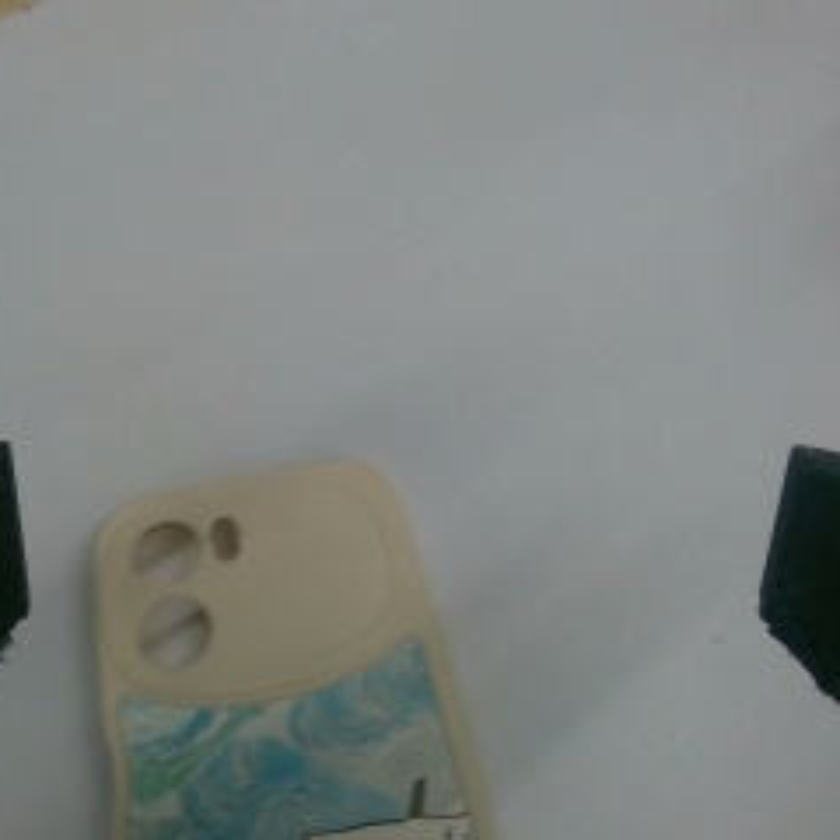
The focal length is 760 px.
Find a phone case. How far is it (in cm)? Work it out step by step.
Pixel: (267, 579)
Endpoints: (98, 681), (442, 646)
Span in the image = √((442 - 98)² + (681 - 646)²) = 346 px
Real span ≈ 8.5 cm
Depth = focal length × real span / span in the image = 760 × 8.5 / 346 = 18.7 cm
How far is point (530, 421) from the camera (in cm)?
23.5
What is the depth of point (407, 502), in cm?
22.1
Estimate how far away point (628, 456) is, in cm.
22.8
